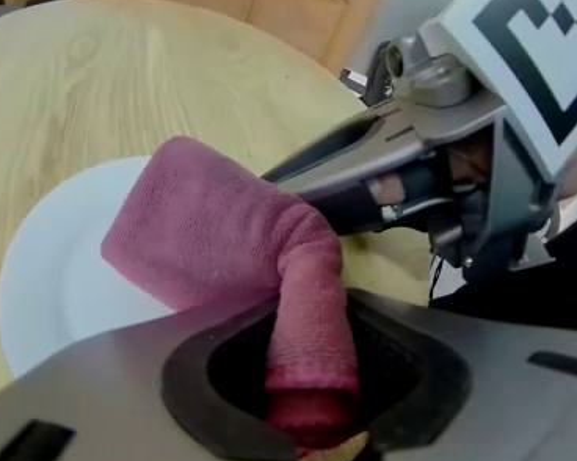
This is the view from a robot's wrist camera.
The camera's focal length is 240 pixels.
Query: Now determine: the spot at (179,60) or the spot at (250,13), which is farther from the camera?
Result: The spot at (250,13)
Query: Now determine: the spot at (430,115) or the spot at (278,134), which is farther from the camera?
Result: The spot at (278,134)
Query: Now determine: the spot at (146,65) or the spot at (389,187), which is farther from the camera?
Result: The spot at (146,65)
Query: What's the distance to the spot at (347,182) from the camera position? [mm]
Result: 96 mm
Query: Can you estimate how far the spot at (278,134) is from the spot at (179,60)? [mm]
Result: 149 mm
